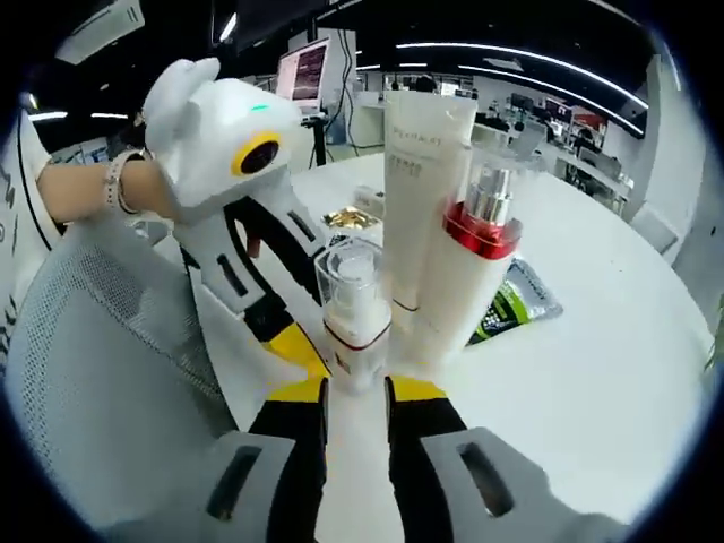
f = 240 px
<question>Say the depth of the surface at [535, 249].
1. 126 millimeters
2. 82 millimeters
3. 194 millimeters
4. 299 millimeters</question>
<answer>4.</answer>
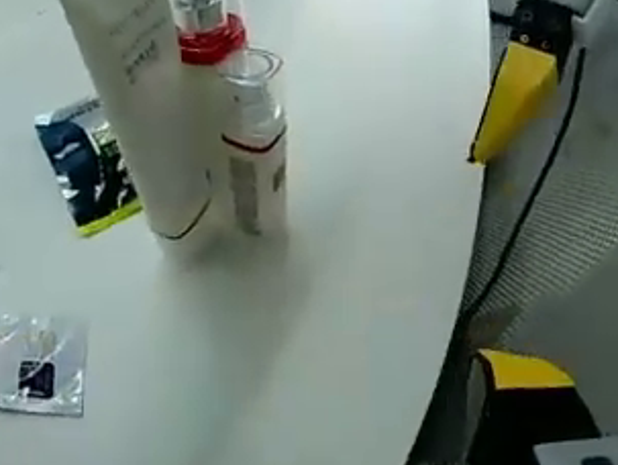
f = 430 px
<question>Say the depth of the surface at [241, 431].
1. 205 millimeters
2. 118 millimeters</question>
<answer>1.</answer>
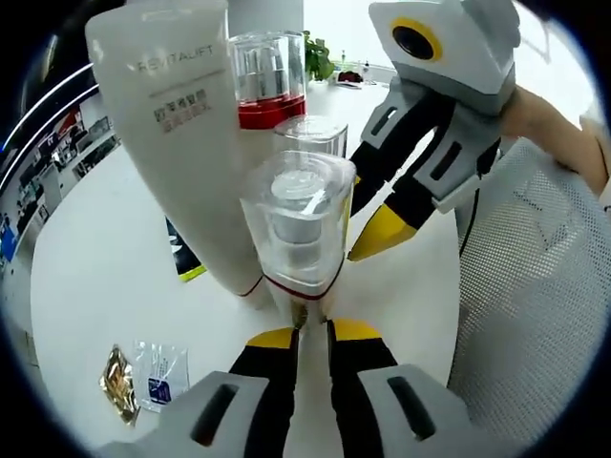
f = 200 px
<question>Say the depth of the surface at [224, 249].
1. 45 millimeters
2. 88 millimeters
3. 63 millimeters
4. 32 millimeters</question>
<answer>2.</answer>
